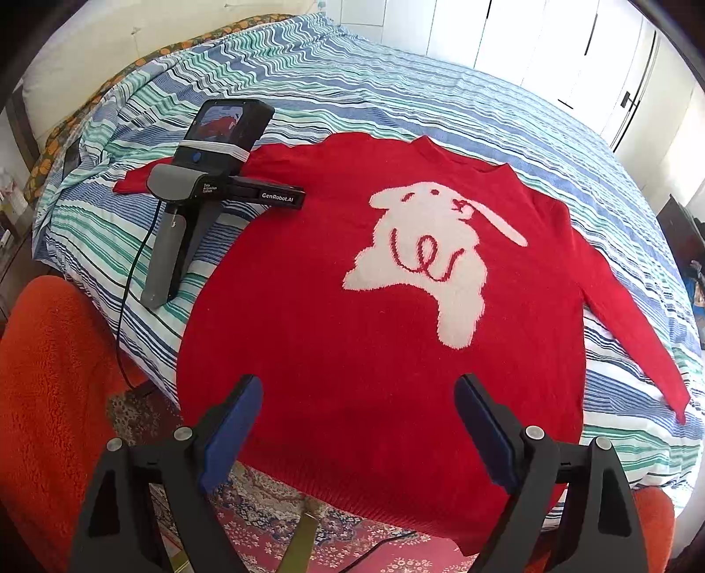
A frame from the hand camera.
- What's the depth to the striped bedspread at pixel (353, 88)? No need to be exact. It may not be in the frame, in which case answer NOT_FOUND.
- 517 millimetres
- Where in the image can you see a patterned rug? It may not be in the frame, in which case answer NOT_FOUND.
- (273, 520)
- Point to a red sweater, then give the depth in millimeters. It may not be in the frame, in which case answer NOT_FOUND.
- (353, 309), 202 millimetres
